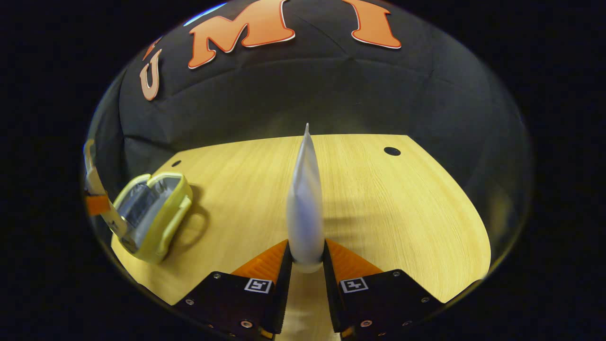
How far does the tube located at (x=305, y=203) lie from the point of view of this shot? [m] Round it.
About 0.10 meters from the camera.
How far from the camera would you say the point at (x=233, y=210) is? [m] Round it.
Looks like 0.29 meters.
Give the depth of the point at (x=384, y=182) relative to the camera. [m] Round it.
It's roughly 0.31 meters from the lens.
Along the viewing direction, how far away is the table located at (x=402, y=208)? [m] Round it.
Maybe 0.24 meters.
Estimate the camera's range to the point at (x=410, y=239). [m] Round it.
About 0.19 meters from the camera.
